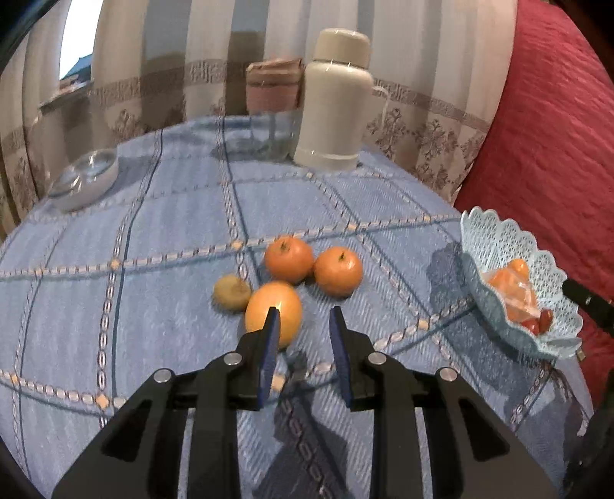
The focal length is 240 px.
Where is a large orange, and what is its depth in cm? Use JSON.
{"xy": [288, 257], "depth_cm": 17.7}
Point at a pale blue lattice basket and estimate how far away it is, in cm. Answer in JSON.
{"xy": [491, 241], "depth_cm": 24.6}
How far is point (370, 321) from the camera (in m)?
0.173
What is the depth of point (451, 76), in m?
0.501
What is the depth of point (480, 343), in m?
0.159
